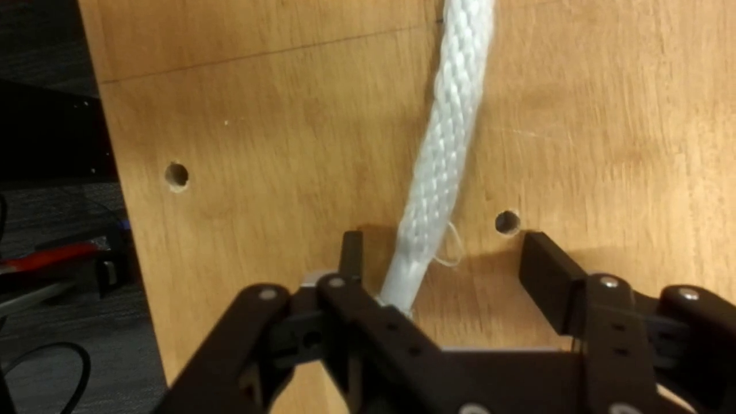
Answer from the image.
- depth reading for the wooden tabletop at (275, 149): 0.17 m
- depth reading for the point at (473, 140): 0.16 m
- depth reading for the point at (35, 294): 0.21 m
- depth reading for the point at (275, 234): 0.17 m
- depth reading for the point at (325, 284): 0.12 m
